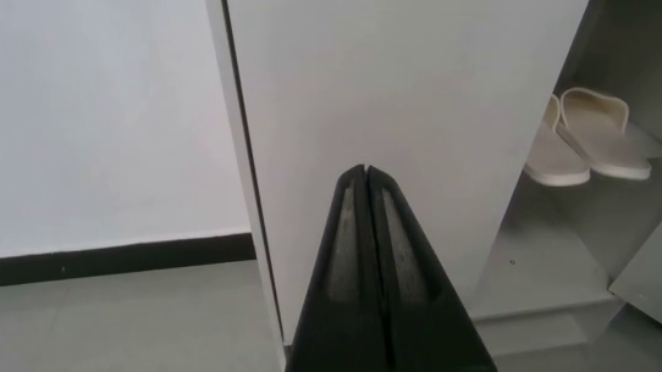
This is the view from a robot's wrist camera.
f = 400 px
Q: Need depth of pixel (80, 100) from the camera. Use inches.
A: The distance from the camera to pixel (80, 100) comes out to 22.7in.
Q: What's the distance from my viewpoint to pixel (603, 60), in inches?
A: The depth at pixel (603, 60) is 23.6in.
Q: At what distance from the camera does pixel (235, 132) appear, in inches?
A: The depth at pixel (235, 132) is 11.3in.
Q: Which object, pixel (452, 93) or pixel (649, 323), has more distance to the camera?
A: Between pixel (452, 93) and pixel (649, 323), the one lying at greater depth is pixel (649, 323).
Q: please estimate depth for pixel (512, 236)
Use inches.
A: Measured from the camera, pixel (512, 236) is 26.5in away.
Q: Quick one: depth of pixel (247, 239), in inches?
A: The picture puts pixel (247, 239) at a depth of 30.6in.
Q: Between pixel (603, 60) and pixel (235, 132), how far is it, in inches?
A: Pixel (235, 132) and pixel (603, 60) sit about 23.4in from each other.
